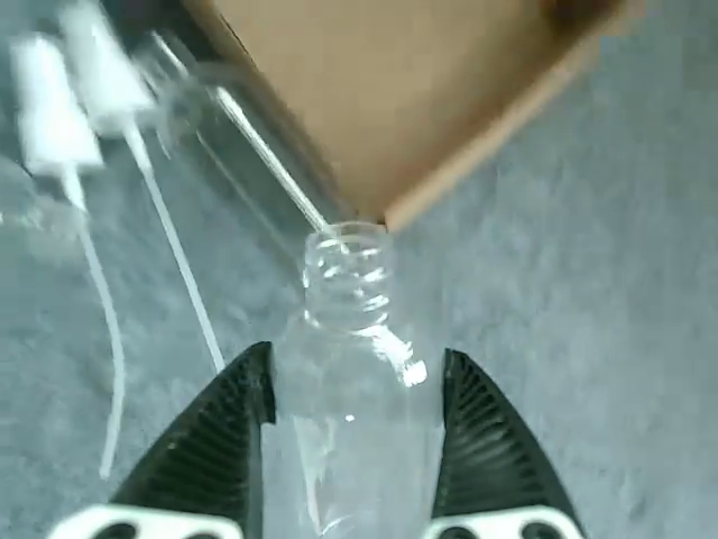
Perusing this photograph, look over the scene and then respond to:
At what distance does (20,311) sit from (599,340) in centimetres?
25.7

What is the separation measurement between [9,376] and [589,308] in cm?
25.4

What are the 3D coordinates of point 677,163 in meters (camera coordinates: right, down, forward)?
(0.165, -0.058, 0.274)

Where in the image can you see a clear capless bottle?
[347, 336]

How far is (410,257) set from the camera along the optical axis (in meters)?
0.227

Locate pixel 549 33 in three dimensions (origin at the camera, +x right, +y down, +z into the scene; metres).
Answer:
(0.085, -0.113, 0.242)

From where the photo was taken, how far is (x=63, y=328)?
0.185 metres

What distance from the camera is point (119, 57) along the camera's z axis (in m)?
0.175

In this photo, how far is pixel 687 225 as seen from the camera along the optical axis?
27.8 cm

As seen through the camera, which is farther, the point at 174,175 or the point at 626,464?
the point at 626,464

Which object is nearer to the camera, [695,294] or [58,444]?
[58,444]

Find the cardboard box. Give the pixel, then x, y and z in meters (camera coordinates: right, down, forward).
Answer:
(415,78), at (0.020, -0.084, 0.223)

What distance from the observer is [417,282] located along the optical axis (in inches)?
8.99

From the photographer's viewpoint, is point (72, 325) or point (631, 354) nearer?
point (72, 325)

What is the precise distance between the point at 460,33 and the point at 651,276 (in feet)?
0.528

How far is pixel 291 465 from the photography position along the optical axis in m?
0.204

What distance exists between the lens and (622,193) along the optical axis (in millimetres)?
263

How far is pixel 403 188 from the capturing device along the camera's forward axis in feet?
0.685

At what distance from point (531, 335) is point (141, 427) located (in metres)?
0.177
